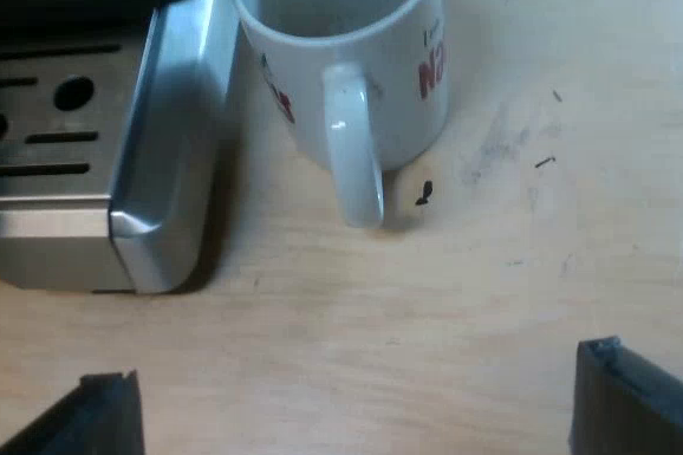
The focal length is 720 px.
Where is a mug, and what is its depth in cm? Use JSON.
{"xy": [325, 26], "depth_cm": 33.2}
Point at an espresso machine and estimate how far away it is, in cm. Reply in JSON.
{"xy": [91, 56], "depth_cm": 33.3}
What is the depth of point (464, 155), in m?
0.344
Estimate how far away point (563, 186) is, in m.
0.329
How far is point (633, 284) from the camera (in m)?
0.304
